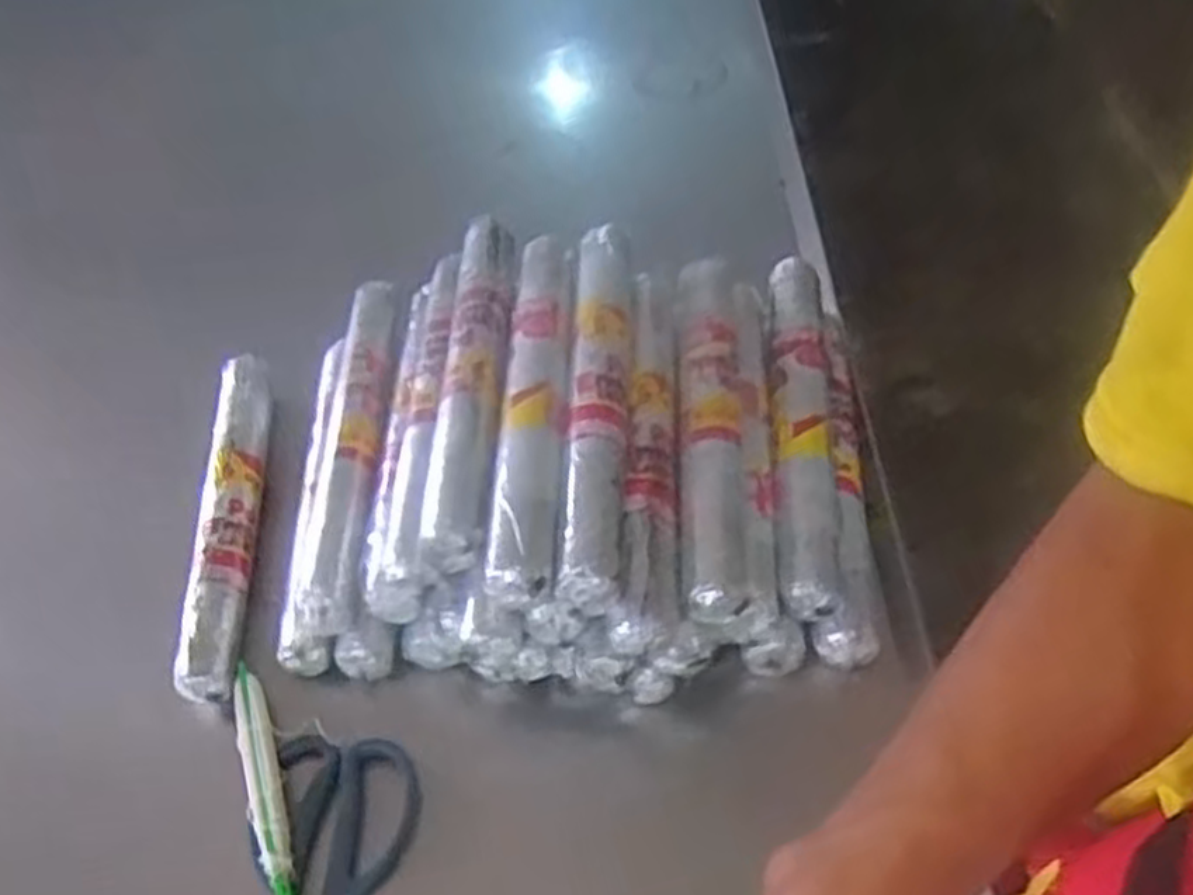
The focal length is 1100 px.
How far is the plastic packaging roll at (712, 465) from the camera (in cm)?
67.5
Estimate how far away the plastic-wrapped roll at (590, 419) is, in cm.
66.7
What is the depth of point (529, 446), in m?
0.65
